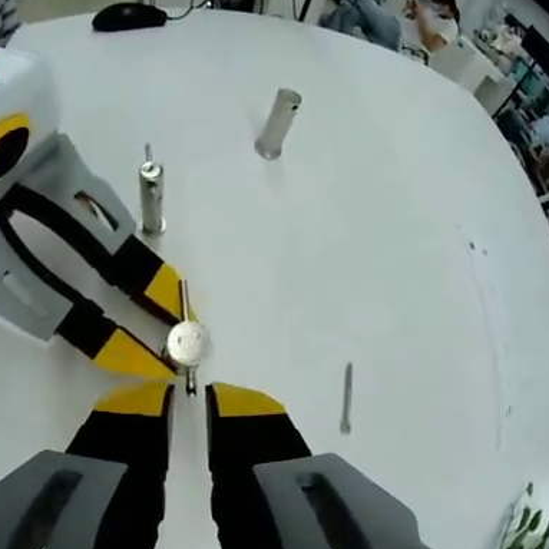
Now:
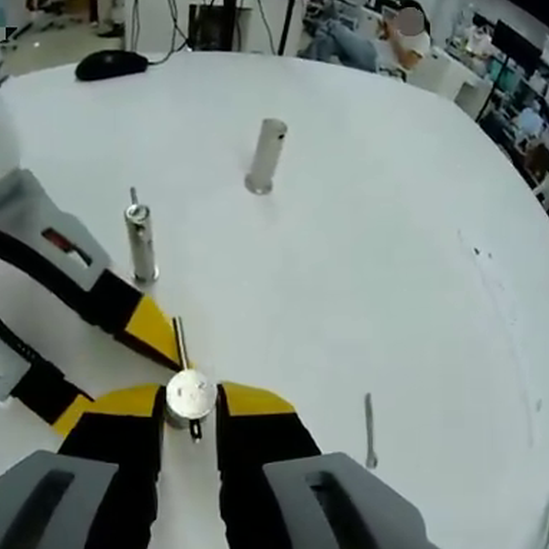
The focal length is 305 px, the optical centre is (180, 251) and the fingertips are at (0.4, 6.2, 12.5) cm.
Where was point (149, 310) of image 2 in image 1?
[166, 276]
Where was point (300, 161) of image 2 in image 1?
[312, 133]
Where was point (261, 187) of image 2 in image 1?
[271, 151]
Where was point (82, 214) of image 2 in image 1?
[109, 177]
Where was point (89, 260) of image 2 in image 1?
[116, 224]
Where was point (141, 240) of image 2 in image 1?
[152, 196]
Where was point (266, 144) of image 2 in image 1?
[279, 113]
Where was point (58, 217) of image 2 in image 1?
[90, 181]
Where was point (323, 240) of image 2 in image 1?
[325, 212]
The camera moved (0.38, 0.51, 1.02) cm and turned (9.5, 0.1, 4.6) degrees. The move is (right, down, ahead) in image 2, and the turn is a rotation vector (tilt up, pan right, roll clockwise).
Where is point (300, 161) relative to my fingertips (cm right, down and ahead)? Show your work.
Same point in image 1: (312, 133)
Lens distortion: too large to triangulate
Depth by eye ≈ 28.2 cm
Right of the camera ≈ 12.1 cm
Down from the camera ≈ -9.1 cm
Offset = (right, down, depth) − fingertips = (12.1, -9.1, 28.2) − (0.4, 6.2, 12.5) = (11.7, -15.3, 15.7) cm
Between the fingers? no
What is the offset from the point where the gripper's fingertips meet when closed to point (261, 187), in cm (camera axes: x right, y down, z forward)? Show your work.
Same point in image 1: (271, 151)
Lens distortion: too large to triangulate
Depth by eye ≈ 24.6 cm
Right of the camera ≈ 6.8 cm
Down from the camera ≈ -5.4 cm
Offset = (right, down, depth) − fingertips = (6.8, -5.4, 24.6) − (0.4, 6.2, 12.5) = (6.4, -11.6, 12.1) cm
Between the fingers? no
